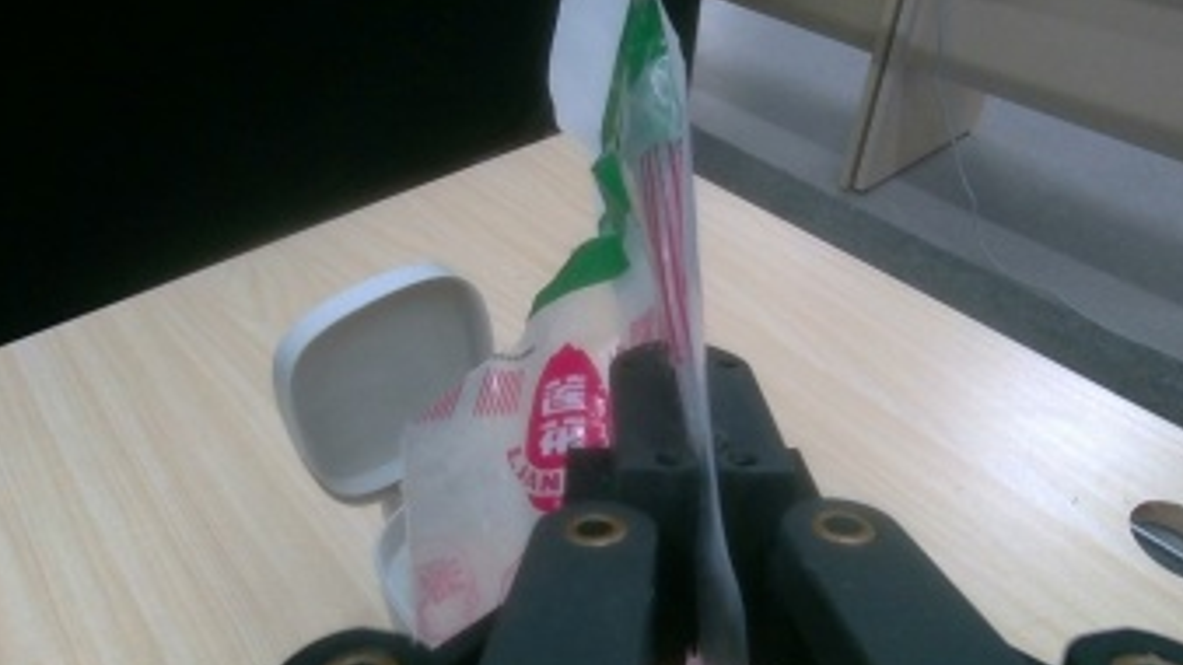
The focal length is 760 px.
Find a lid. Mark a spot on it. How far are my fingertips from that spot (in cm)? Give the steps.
Where the fingertips would meet: pixel (660, 394), depth ≈ 11.2 cm
Lid: pixel (379, 379), depth ≈ 24.9 cm
Forward = object depth − fingertip depth = 24.9 − 11.2 = 13.7 cm
Right of the fingertips ≈ -8.1 cm
Down from the fingertips ≈ 0.3 cm
Straight-line distance = √(forward² + right² + down²) = √(13.7² + (-8.1)² + 0.3²) = 15.9 cm
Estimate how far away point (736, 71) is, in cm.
233.2
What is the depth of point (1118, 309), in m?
1.52
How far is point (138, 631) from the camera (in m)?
0.34
